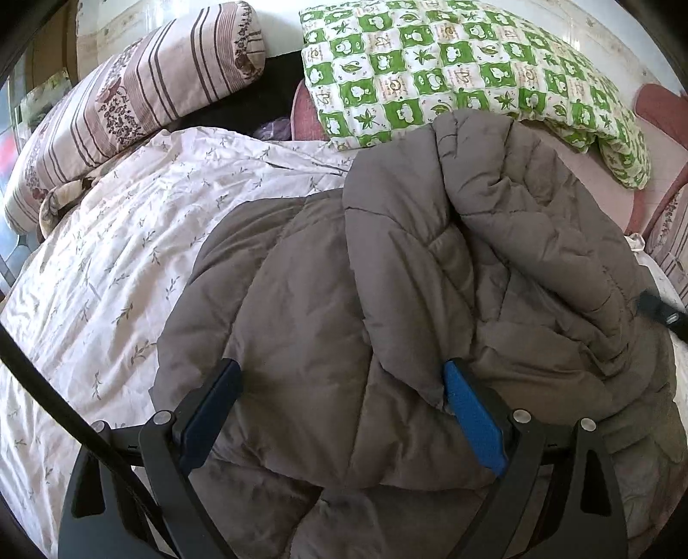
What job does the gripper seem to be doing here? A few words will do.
Handling or folding padded fabric

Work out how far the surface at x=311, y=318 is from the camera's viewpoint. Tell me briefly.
Depth: 11.5 centimeters.

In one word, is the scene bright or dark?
Bright

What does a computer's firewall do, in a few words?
Filters network traffic

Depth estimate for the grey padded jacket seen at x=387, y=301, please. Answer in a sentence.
I'd estimate 10.1 centimeters.

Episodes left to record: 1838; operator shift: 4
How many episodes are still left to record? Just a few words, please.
1838 episodes

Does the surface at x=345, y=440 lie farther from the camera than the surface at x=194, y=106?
no

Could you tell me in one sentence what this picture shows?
A two-fingered gripper reaches toward a rumpled grey-brown padded item lying on a white leaf-patterned sheet, with striped and green-checked pillows behind it.

